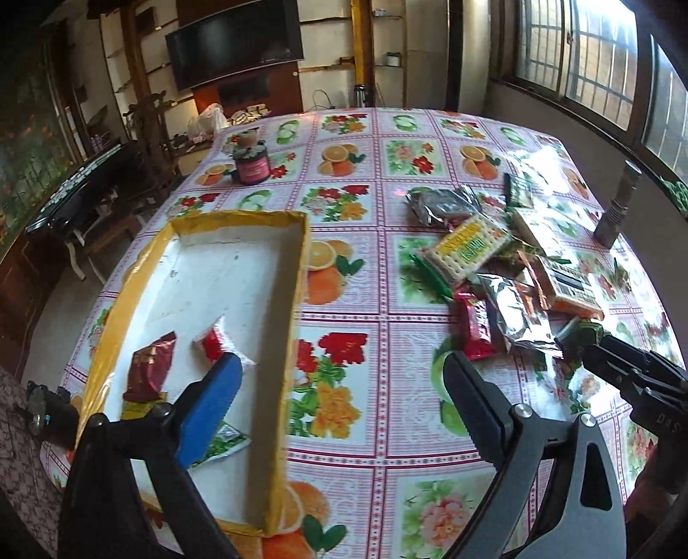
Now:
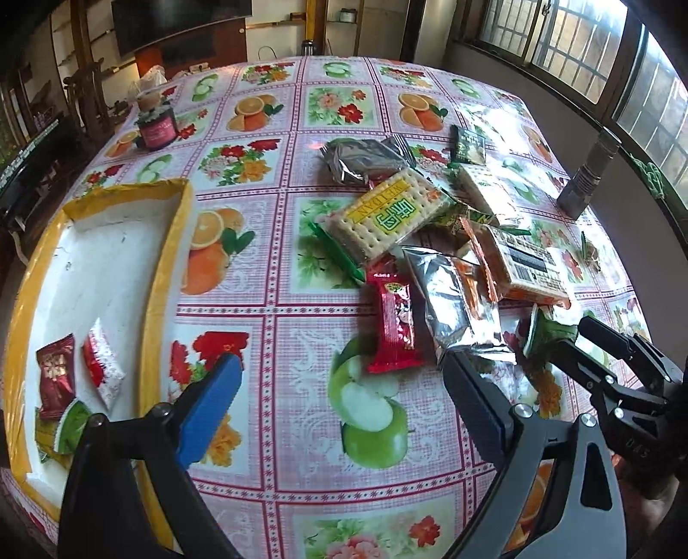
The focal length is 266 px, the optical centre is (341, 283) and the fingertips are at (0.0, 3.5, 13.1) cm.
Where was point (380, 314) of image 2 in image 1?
[465, 320]
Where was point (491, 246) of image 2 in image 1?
[540, 270]
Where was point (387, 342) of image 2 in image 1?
[472, 340]
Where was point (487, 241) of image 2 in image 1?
[538, 267]
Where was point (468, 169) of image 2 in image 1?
[521, 212]
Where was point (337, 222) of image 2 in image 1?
[430, 254]
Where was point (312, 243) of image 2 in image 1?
[410, 270]
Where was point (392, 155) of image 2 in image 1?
[464, 203]
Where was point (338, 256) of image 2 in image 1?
[432, 280]
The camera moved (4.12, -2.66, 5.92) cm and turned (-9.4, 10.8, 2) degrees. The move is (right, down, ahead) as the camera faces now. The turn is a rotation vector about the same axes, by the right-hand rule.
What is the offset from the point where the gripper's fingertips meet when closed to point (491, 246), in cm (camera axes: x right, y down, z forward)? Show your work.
Same point in image 1: (540, 270)
Lens distortion: large, but it mostly cancels out here
Without the rotation = (540, 270) rotated by (9.4, -10.8, -2) degrees = (473, 224)
Parallax in y = 224 - 246 = -22 px
Pixels from centre = 224 - 283 = -59 px
Depth = (focal length * move down - pixels from centre * move ahead) / parallax = (266 * (-2.66) - (-59) * 5.92) / (-22) = (-707.56 - (-349.28)) / (-22) = -358.28 / (-22) = 16.3 cm
Right of the camera: about 10.5 cm
Down from the camera: about -2.6 cm
Offset = (right, down, depth) - fingertips = (10.5, -2.6, 16.3) - (0.0, 3.5, 13.1) = (10.5, -6.1, 3.2) cm
Between the fingers? no
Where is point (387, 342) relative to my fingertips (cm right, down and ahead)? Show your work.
Same point in image 1: (472, 340)
Lens distortion: too large to triangulate
Depth: about 15.3 cm
Right of the camera = (x - centre x) * depth / focal length = (387 - 341) * 15.3 / 266 = 2.6 cm
Down from the camera = (y - centre y) * depth / focal length = (342 - 283) * 15.3 / 266 = 3.4 cm
Offset = (right, down, depth) - fingertips = (2.6, 3.4, 15.3) - (0.0, 3.5, 13.1) = (2.6, -0.1, 2.2) cm
Between the fingers? no
